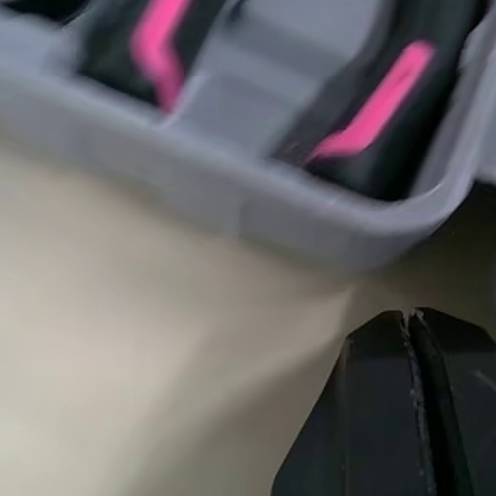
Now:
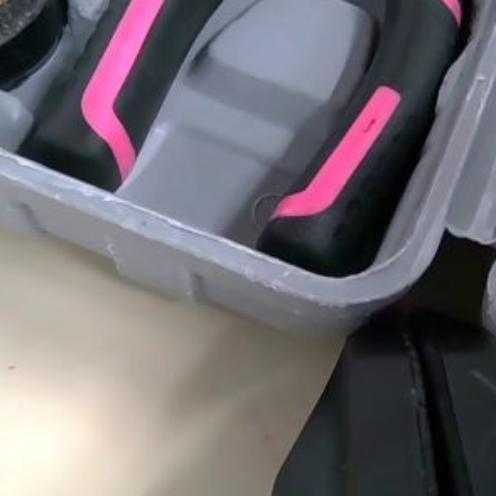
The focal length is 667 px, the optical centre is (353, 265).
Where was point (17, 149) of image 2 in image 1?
[74, 80]
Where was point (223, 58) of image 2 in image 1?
[258, 12]
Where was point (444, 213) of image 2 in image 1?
[474, 156]
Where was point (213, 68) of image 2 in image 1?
[248, 22]
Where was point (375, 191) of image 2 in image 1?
[408, 136]
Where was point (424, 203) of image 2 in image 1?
[456, 145]
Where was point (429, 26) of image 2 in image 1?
out of view
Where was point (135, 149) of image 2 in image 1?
[179, 90]
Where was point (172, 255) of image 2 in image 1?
[224, 182]
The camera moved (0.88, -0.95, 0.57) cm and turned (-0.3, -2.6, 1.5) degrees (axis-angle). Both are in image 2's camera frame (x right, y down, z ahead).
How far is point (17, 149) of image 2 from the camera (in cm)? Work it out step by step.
Match in image 1: (74, 80)
Lens distortion: small
Corrected for the turn = (74, 80) rotated by (0.3, 2.6, -1.5) degrees = (104, 86)
Parallax in x = 104 - 17 = 87 px
Pixels from centre = 104 - 353 = -249 px
Depth = (focal length · move right - pixels from centre · move ahead) / parallax = (667 · 0.88 - (-249) · 0.57) / 87 = (586.96 - (-141.93)) / 87 = 728.89 / 87 = 8.4 cm
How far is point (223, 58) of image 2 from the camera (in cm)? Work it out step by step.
Match in image 1: (258, 12)
Lens distortion: small
Corrected for the turn = (258, 12) rotated by (0.3, 2.6, -1.5) degrees = (282, 12)
Parallax in x = 282 - 223 = 59 px
Pixels from centre = 282 - 353 = -71 px
Depth = (focal length · move right - pixels from centre · move ahead) / parallax = (667 · 0.88 - (-71) · 0.57) / 59 = (586.96 - (-40.47)) / 59 = 627.43 / 59 = 10.6 cm
